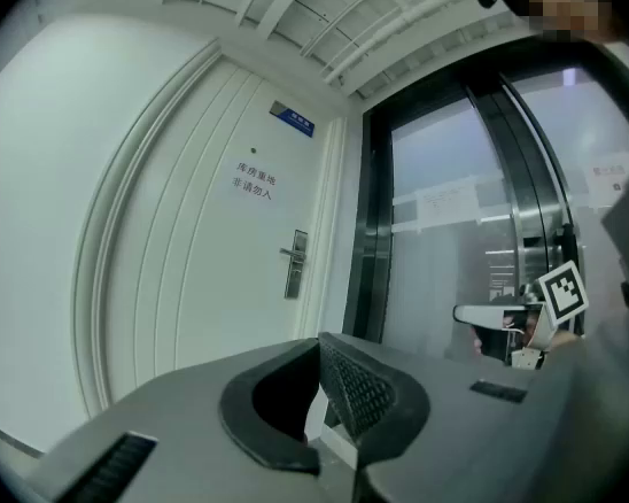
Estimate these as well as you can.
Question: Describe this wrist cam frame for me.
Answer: A wide-angle view past dark gripper jaws shows a closed white door with a Chinese notice and a blue sign, next to dark-framed glass doors, with another device carrying a black-and-white square marker on the right.

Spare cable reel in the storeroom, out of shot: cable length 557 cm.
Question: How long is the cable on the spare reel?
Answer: The cable on the spare reel is 557 cm long.

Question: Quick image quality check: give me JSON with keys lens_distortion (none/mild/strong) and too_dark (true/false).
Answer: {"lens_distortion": "strong", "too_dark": false}

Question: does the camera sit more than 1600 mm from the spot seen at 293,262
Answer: No

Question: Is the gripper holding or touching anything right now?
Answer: Nothing visible in its jaws

